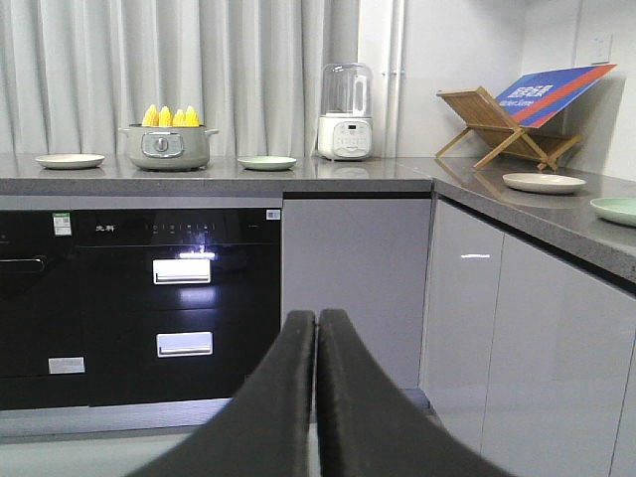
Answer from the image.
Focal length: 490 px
Suppose the frame gets spun around a half turn. Would the corn then be to the left or right of the white blender?
right

If this photo were mirrored horizontally, would the white blender appear to the left or right of the corn?
left

